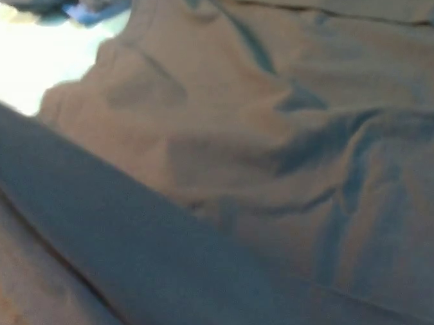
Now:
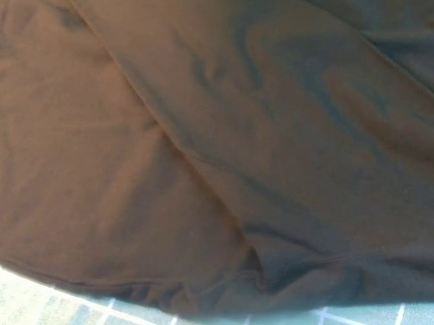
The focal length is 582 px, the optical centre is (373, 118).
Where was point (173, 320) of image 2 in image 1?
out of view
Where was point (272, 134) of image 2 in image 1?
[315, 214]
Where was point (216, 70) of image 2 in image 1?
[259, 152]
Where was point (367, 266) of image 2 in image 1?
out of view
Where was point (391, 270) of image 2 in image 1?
out of view
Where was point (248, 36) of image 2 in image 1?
[293, 118]
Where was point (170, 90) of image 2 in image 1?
[212, 174]
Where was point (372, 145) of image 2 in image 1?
[423, 223]
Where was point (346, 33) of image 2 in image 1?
[393, 110]
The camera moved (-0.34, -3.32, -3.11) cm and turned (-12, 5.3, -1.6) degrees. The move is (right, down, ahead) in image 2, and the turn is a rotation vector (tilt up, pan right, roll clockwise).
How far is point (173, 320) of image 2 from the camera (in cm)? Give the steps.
Match in image 1: out of view, so can't triangulate
Depth ≈ 39.5 cm
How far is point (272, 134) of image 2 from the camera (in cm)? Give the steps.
Match in image 1: (315, 214)
Lens distortion: small
With the camera's turn undone = (315, 214) rotated by (12, -5.3, 1.6) degrees = (260, 89)
Shift in y = 89 - 134 = -45 px
Pixels from centre = 89 - 118 = -29 px
Depth = (focal length × move down - pixels from centre × move ahead) / shift = (582 × (-3.32) - (-29) × (-3.11)) / (-45) = (-1932.24 - 90.19) / (-45) = -2022.43 / (-45) = 44.9 cm
